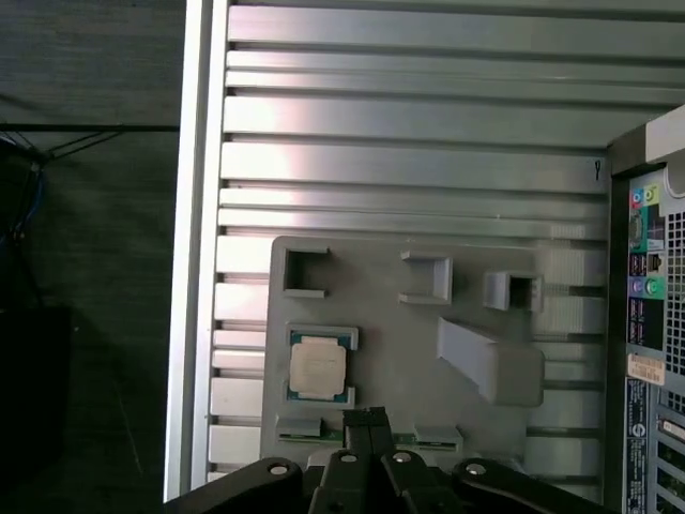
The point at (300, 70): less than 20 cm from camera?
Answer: No
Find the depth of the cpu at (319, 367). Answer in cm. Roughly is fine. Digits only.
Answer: 33
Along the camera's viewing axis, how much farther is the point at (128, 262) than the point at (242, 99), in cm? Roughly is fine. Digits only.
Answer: 84
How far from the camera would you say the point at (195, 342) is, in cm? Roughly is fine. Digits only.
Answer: 36
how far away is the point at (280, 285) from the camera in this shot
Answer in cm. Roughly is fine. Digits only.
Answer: 31
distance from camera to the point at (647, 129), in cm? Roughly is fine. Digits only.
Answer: 30
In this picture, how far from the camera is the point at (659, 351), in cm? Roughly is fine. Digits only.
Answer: 30
